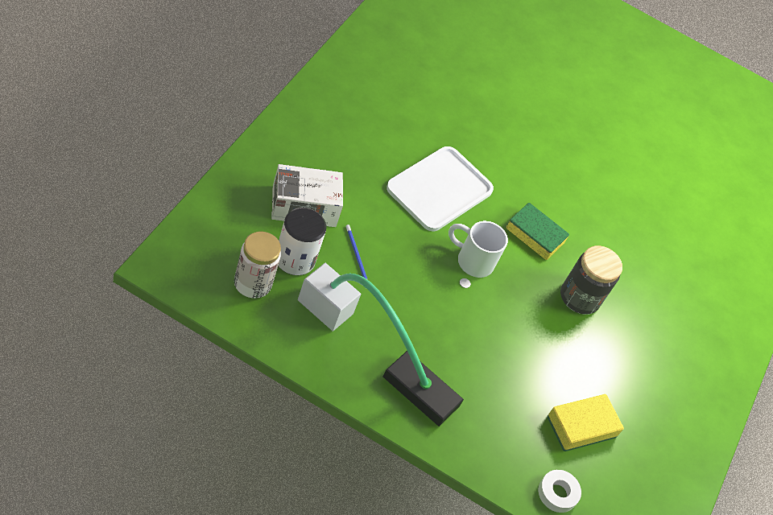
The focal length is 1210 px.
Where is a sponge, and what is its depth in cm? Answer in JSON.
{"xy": [537, 231], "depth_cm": 230.4}
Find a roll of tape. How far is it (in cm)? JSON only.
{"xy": [552, 497], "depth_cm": 198.8}
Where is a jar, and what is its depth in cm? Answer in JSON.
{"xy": [591, 280], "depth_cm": 217.0}
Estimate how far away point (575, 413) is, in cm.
207.6
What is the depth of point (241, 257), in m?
2.030
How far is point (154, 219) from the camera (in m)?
2.984
